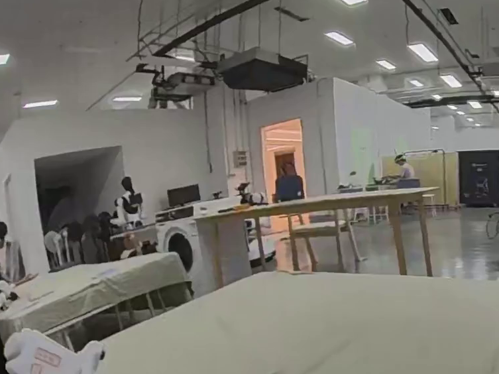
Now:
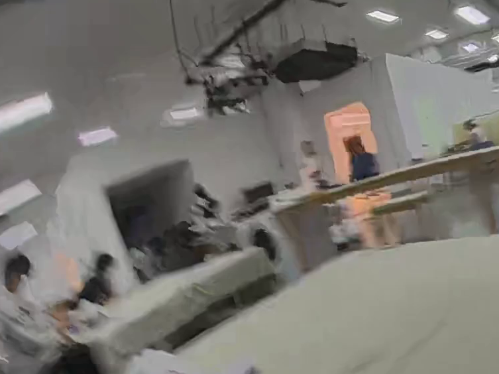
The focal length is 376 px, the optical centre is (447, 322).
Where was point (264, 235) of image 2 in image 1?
[182, 240]
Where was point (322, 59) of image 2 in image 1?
[272, 70]
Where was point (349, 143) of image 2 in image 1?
[280, 159]
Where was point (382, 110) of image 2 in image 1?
[319, 132]
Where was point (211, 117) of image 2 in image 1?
[153, 109]
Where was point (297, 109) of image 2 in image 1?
[237, 117]
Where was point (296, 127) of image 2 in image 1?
[232, 135]
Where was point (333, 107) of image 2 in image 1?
[272, 121]
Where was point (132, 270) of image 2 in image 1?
[46, 253]
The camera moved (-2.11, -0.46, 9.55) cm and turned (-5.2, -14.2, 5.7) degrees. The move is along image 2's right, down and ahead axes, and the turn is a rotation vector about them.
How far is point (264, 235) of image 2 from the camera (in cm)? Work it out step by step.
In image 1: (182, 240)
Lens distortion: too large to triangulate
Depth by eye ≈ 282.3 cm
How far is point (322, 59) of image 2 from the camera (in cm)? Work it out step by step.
In image 1: (272, 70)
Lens distortion: too large to triangulate
Depth by eye ≈ 563.4 cm
